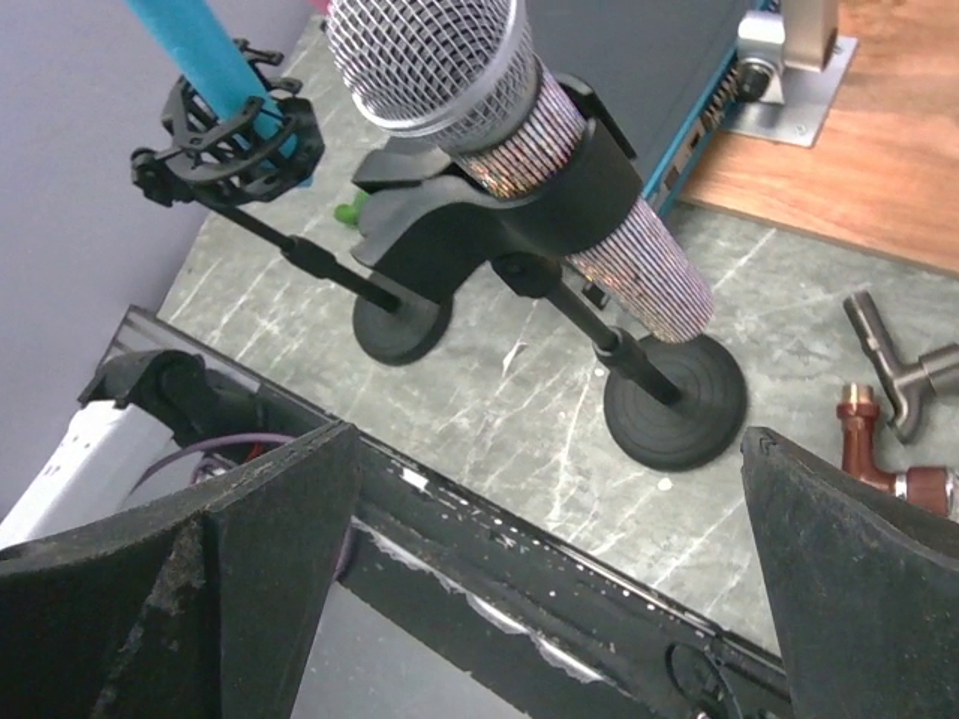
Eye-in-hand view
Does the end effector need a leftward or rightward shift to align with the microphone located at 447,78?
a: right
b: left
b
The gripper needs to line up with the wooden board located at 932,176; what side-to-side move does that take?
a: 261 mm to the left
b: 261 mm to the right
b
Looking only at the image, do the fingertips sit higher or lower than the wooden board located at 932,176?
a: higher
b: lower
b
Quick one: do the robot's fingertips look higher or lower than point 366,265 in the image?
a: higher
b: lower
b
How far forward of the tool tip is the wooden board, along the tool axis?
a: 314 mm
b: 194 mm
a
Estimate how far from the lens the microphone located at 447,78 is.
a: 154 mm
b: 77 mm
a
